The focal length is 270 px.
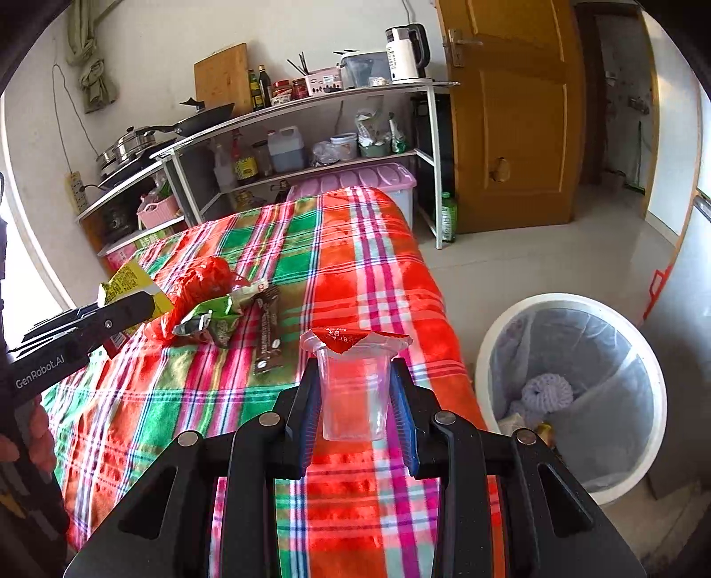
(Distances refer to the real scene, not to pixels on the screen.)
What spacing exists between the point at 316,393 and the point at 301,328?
135mm

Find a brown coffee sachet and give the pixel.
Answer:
[266, 336]

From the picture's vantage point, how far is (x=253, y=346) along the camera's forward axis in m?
0.224

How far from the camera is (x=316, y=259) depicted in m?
0.305

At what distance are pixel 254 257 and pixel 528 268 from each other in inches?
42.53

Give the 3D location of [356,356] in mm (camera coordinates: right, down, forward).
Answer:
(1, 21, 98)

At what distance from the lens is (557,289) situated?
0.869 meters

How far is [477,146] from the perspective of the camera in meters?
0.941

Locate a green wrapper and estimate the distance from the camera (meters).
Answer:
(213, 318), 0.193 meters

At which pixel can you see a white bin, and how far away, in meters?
[579,395], 0.267 meters

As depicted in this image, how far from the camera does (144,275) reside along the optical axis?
0.152 meters

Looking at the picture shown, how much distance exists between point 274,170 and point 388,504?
51.99 inches

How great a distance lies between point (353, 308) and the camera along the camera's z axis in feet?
0.767

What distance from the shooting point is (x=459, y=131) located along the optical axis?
2.972ft

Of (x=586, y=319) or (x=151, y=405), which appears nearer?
(x=151, y=405)

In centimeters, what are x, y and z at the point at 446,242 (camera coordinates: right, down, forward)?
(42.4, -26.0, 118.5)

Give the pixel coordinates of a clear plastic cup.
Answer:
(355,390)

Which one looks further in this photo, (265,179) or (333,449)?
(265,179)

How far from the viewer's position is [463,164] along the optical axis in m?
1.000

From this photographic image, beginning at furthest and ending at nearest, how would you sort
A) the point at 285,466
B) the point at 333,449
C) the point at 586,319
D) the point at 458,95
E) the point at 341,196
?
the point at 458,95, the point at 341,196, the point at 586,319, the point at 333,449, the point at 285,466

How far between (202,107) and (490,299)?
4.491 ft
